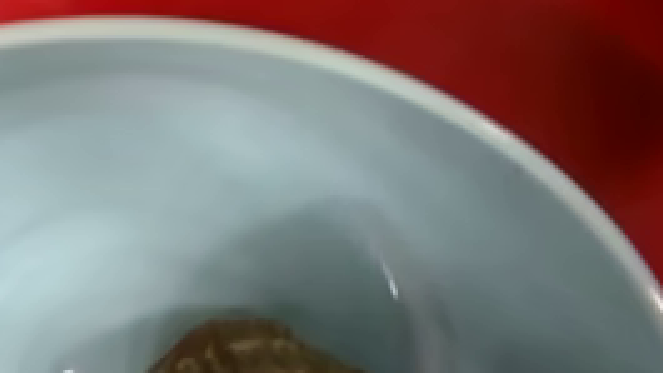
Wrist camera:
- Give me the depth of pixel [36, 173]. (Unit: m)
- roughly 0.09 m
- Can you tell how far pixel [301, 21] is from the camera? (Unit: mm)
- roughly 110 mm
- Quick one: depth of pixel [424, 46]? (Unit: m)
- roughly 0.11 m
